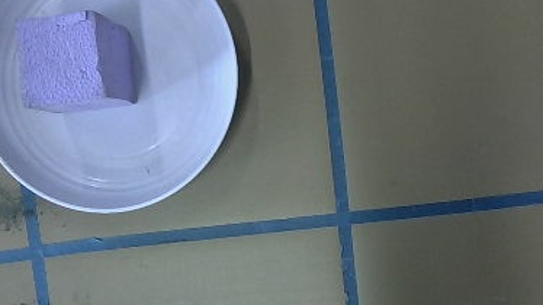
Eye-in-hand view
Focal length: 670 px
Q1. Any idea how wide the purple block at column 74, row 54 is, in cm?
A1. 7.7 centimeters.

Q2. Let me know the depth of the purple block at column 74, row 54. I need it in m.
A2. 0.448 meters.

